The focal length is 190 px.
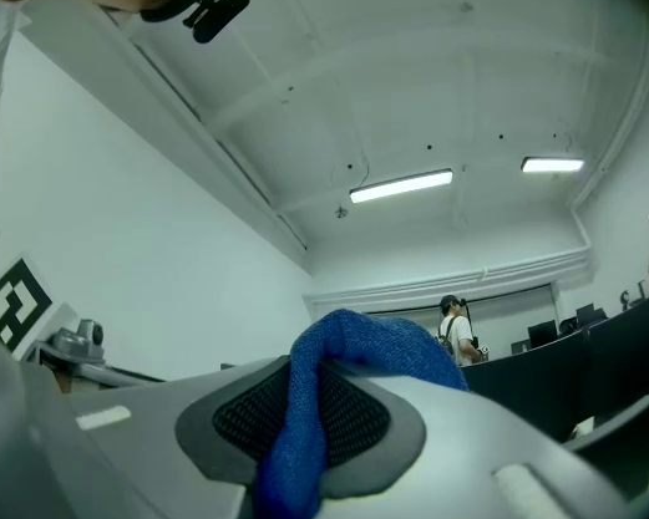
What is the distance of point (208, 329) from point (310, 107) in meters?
2.40

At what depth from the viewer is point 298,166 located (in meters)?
2.43

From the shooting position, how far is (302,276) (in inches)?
122.68

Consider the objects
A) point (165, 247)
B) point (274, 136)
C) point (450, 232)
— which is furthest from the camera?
point (450, 232)

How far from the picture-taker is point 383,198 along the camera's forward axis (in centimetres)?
282.6

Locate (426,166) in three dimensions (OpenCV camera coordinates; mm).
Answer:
(1417, -1285, 2307)

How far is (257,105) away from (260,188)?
122.1 cm

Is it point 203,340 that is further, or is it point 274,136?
point 274,136

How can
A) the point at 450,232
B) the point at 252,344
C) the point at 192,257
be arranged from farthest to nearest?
the point at 450,232, the point at 252,344, the point at 192,257

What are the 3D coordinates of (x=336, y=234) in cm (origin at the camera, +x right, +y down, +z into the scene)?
(24.5, -48.8, 365.8)

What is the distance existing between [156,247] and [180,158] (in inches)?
43.83

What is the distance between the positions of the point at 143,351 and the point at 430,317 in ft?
11.35

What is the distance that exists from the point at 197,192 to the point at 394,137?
2.26 meters

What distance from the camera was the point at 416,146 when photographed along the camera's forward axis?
6.845 feet

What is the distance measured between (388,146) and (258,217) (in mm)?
2009

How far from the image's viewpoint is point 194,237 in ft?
4.39

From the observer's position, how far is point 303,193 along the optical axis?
2756 mm

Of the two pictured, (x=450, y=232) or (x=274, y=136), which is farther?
(x=450, y=232)

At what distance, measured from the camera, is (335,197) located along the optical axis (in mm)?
2867

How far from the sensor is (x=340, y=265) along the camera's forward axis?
3.41 m

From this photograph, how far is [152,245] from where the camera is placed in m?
0.98

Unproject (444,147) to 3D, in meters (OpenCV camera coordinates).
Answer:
(1.555, -1.442, 2.032)

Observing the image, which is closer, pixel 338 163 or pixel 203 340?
pixel 203 340
